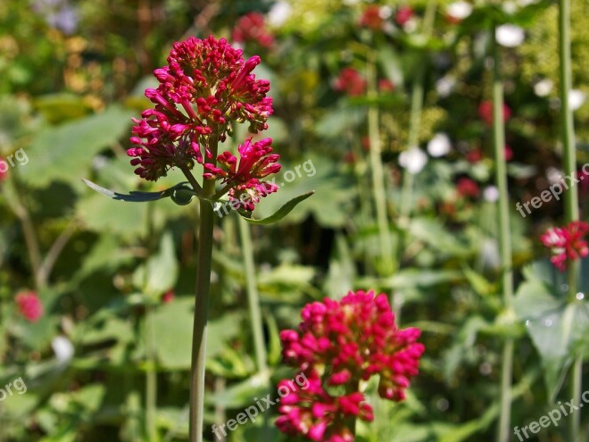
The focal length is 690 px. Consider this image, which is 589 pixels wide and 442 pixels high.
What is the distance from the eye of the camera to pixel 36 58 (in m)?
3.40

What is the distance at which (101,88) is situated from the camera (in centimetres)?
344

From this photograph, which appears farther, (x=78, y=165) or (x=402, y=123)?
(x=402, y=123)

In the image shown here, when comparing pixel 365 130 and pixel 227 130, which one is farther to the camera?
pixel 365 130

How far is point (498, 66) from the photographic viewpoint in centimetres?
157

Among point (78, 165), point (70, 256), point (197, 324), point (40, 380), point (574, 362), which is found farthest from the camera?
point (70, 256)

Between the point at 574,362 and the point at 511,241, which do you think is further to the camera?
the point at 511,241

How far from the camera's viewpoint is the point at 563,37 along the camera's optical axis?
4.02 ft

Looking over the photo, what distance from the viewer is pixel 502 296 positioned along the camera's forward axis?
1.55 meters

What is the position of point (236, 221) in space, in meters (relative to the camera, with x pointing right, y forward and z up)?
(-0.13, 1.53, 0.00)

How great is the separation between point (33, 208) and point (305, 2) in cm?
132

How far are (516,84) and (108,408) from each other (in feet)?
6.23

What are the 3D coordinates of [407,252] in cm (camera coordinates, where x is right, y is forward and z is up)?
(40, 244, -11)

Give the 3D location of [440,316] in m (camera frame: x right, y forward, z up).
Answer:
(0.51, 2.43, -0.33)

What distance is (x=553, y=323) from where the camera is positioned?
1.17 metres

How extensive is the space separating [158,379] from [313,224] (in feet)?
2.93

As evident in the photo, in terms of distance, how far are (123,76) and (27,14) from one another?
1.99ft

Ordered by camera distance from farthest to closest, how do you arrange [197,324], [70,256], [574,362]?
[70,256] → [574,362] → [197,324]

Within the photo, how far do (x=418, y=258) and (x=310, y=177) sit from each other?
0.50 metres

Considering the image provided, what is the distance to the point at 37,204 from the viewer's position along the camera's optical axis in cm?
242

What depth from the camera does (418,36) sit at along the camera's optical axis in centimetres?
192

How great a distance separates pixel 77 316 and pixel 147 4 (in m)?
1.55

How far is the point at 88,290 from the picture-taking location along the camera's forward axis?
81.0 inches
